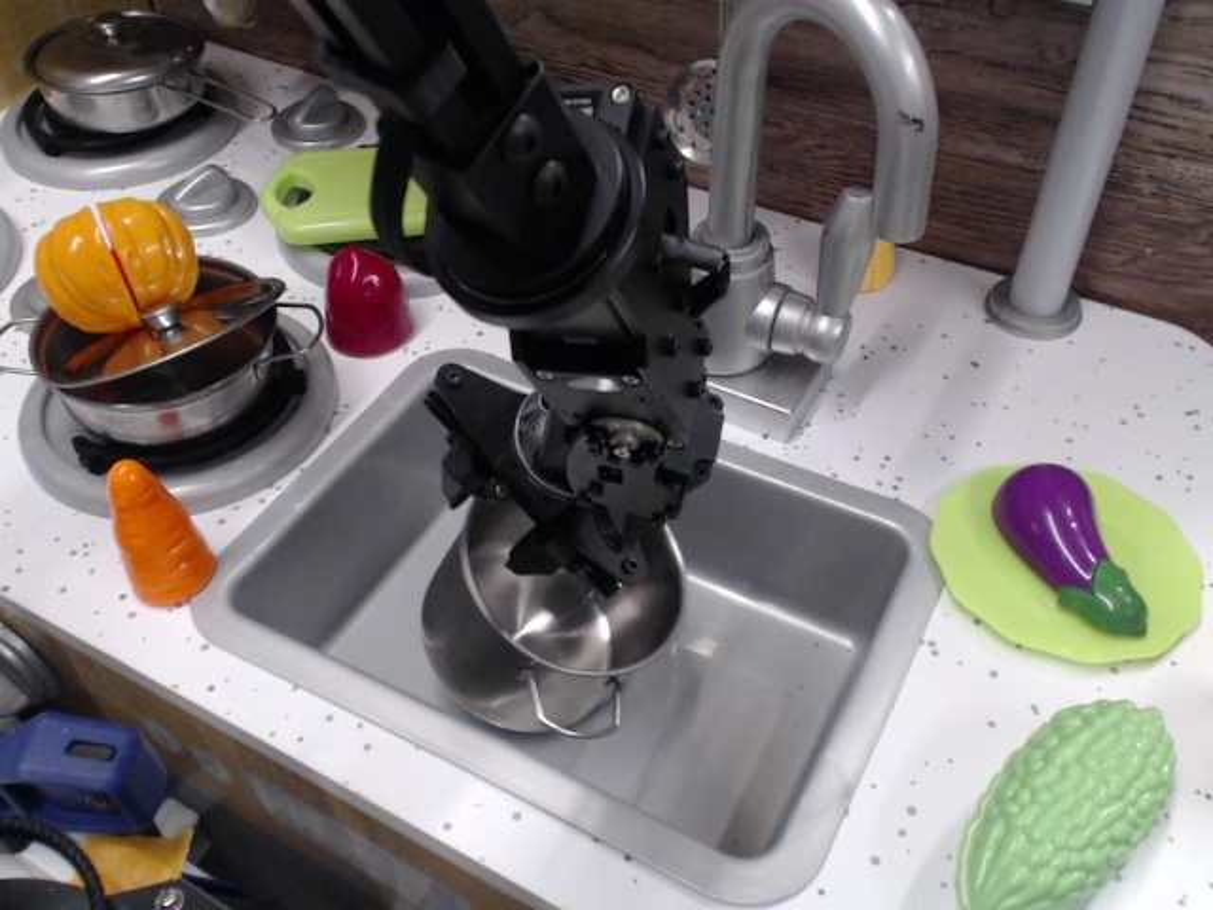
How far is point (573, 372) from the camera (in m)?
0.273
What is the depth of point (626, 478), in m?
0.322
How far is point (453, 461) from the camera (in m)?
0.416
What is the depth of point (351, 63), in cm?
18.8
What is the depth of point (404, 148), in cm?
20.7
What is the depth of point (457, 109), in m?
0.191
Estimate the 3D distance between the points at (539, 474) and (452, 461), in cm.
7.0
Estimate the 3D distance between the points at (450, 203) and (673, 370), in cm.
8.2
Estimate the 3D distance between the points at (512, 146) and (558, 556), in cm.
23.3
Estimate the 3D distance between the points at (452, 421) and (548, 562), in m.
0.062
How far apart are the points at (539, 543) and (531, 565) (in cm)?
2.1
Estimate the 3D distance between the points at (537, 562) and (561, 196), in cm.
22.8
